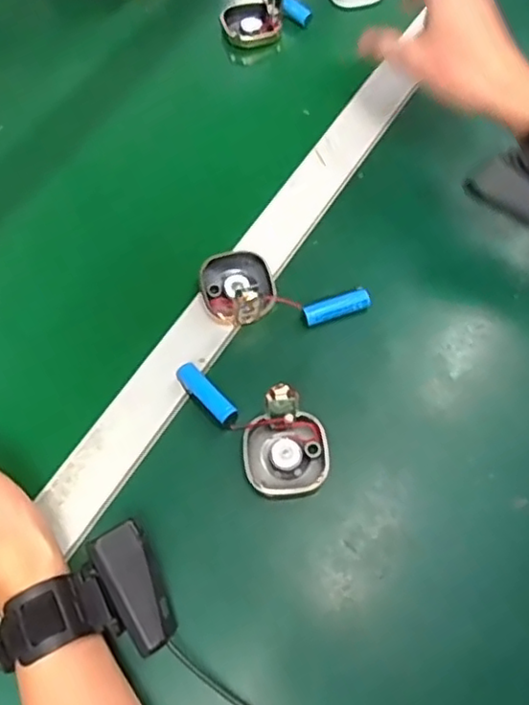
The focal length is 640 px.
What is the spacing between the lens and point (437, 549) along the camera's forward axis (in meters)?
0.470

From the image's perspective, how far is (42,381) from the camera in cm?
49.9

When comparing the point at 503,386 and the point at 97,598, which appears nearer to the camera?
the point at 97,598

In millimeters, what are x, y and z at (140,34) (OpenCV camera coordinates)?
(-132, -338, 658)

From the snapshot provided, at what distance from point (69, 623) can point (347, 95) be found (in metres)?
0.480

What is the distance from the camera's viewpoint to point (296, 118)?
0.571 meters

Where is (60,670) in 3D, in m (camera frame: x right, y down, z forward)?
(-0.105, 0.163, 0.335)

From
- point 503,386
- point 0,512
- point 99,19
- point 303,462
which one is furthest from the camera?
point 99,19

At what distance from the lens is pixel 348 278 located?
506 millimetres

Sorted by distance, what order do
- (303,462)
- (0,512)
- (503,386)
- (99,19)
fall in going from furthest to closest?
(99,19), (503,386), (303,462), (0,512)

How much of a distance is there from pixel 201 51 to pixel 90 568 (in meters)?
0.502

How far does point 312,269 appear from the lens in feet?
1.642

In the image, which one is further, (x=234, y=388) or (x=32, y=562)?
(x=234, y=388)

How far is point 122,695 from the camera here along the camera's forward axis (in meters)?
0.347

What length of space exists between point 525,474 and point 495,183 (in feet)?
0.661

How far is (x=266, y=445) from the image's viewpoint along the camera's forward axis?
42.9 cm

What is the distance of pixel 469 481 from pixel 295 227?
22.9cm

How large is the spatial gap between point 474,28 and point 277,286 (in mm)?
225

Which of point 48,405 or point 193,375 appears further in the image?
point 48,405

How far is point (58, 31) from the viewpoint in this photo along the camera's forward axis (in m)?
0.647

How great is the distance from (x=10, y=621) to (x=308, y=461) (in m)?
0.195

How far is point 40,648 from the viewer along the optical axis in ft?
1.112

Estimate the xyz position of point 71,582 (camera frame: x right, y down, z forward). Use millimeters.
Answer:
(-108, 128, 362)
